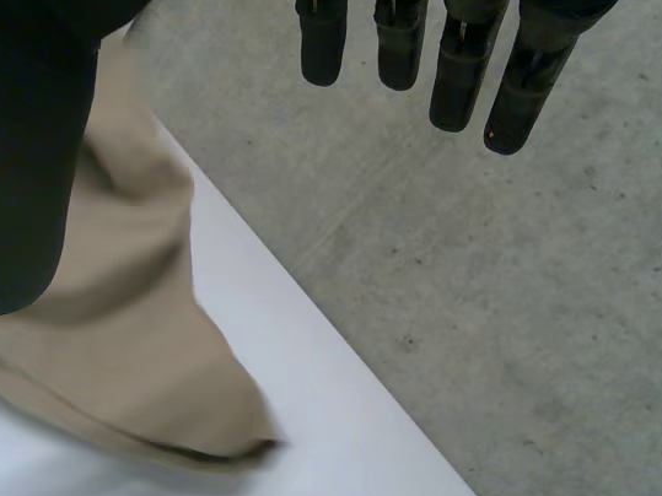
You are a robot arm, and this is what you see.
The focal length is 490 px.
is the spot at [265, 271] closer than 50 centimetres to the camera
no
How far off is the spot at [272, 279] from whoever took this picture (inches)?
around 28.7 inches
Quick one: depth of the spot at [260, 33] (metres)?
around 0.806 metres
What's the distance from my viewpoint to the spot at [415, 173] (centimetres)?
around 70.7 centimetres
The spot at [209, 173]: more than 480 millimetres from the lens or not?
yes
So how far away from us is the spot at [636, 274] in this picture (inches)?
around 23.7 inches
